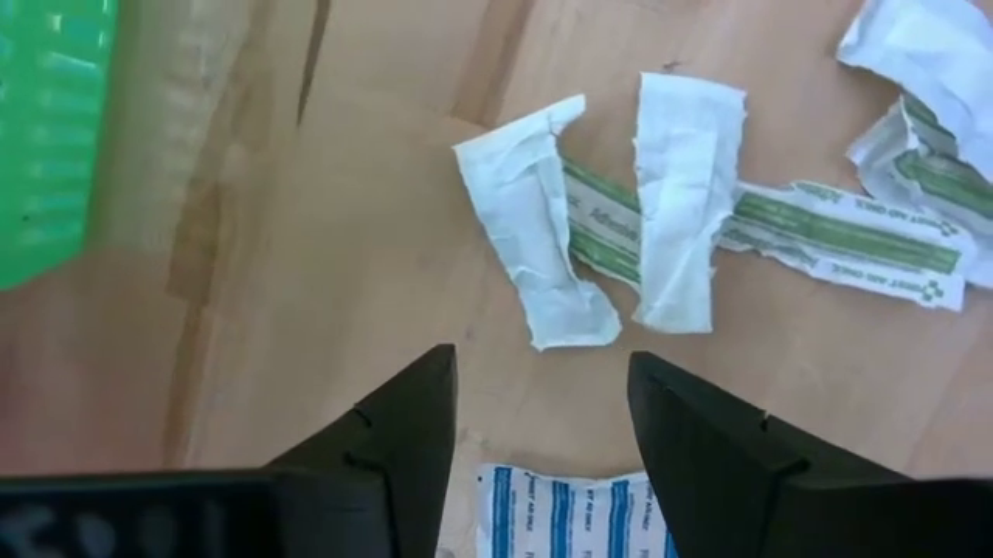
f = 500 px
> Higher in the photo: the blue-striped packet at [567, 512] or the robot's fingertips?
the robot's fingertips
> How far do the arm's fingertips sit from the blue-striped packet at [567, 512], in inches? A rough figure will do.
2
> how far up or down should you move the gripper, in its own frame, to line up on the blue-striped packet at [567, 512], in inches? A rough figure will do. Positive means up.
-2
